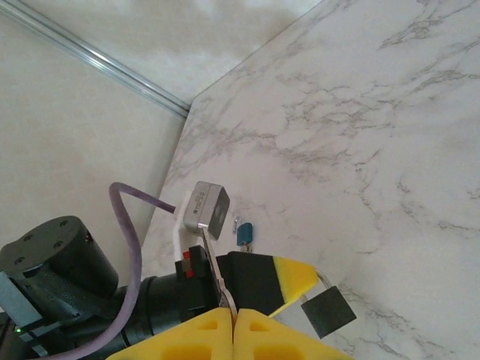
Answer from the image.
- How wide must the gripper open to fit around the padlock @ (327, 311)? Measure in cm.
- ~3.1 cm
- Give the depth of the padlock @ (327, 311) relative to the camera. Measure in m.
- ~0.245 m
